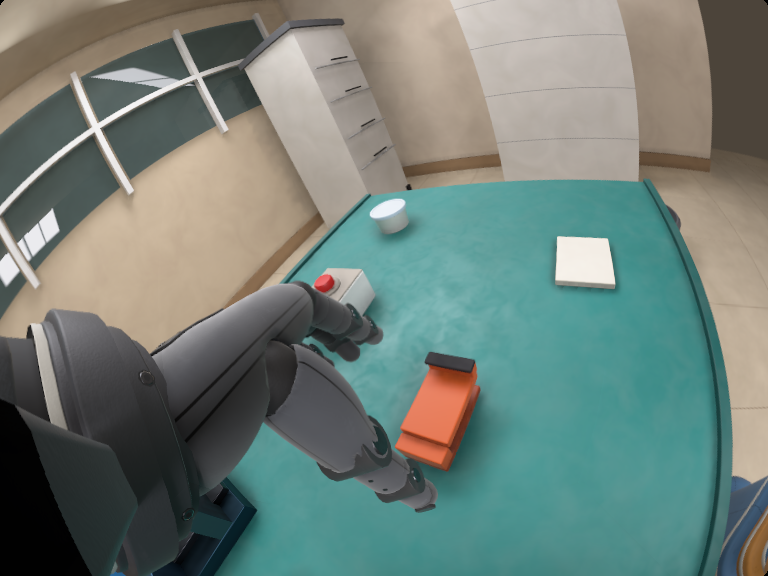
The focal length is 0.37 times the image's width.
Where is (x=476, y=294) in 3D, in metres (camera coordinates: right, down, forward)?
(0.150, 0.011, 0.449)

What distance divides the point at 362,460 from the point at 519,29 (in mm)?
2393

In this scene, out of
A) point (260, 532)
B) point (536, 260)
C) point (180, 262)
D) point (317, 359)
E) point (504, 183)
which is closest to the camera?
point (317, 359)

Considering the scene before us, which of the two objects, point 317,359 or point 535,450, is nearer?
point 317,359

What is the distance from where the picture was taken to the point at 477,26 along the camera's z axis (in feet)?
4.523

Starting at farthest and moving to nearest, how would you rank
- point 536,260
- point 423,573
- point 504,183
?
point 504,183
point 536,260
point 423,573

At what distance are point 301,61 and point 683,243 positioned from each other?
2515 millimetres

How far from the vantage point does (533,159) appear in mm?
1958

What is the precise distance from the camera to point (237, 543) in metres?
0.246

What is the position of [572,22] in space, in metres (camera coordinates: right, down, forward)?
(1.263, -1.779, 1.023)

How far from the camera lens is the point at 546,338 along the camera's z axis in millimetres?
339

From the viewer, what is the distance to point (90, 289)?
133.3 centimetres

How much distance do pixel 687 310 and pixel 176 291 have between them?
2.767 m

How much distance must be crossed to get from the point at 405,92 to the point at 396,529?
339.0 cm

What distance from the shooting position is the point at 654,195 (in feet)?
1.378

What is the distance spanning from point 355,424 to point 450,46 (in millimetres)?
3151

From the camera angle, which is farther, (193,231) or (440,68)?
(440,68)

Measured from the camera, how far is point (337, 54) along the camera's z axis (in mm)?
1941

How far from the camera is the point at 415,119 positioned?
282.8 cm

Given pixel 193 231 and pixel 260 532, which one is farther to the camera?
pixel 193 231

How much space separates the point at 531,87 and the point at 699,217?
1.610 meters

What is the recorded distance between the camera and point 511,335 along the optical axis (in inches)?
14.42

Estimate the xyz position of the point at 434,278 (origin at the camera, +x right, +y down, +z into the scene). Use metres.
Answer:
(0.092, -0.017, 0.518)
